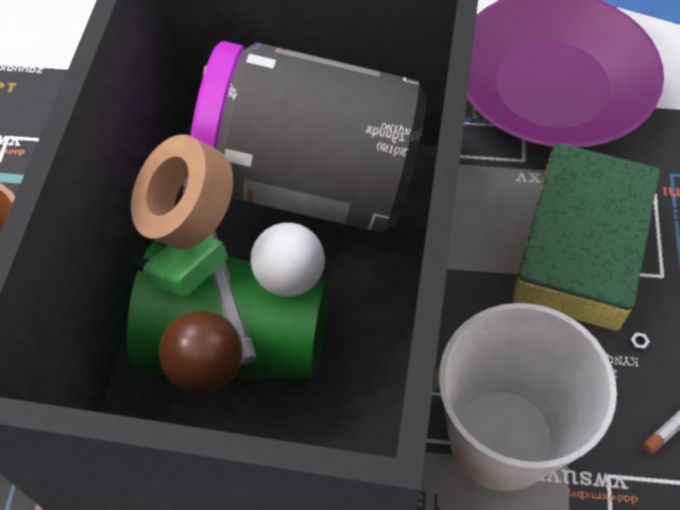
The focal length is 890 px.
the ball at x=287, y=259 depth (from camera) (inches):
18.3
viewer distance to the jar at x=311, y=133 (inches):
18.3
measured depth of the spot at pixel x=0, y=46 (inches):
27.1
